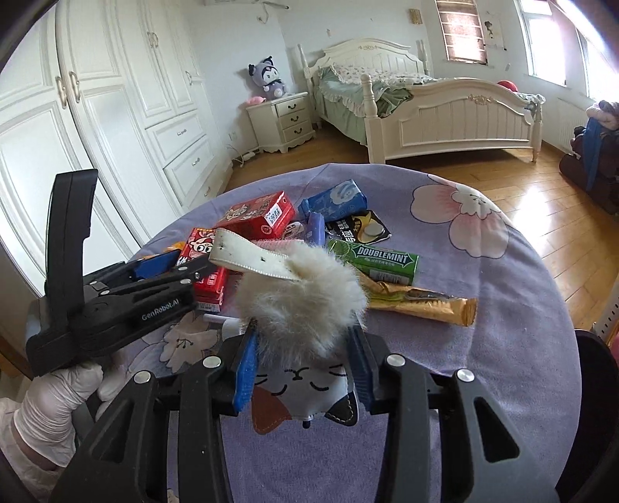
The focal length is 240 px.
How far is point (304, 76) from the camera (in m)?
2.418
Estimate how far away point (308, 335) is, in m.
0.096
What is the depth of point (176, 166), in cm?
111.8
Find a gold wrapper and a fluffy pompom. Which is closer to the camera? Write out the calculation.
Gold wrapper: at (385, 296), depth ≈ 17.0 cm
Fluffy pompom: at (304, 318), depth ≈ 9.7 cm
Compare the depths: 9.7 < 17.0
Closer: fluffy pompom
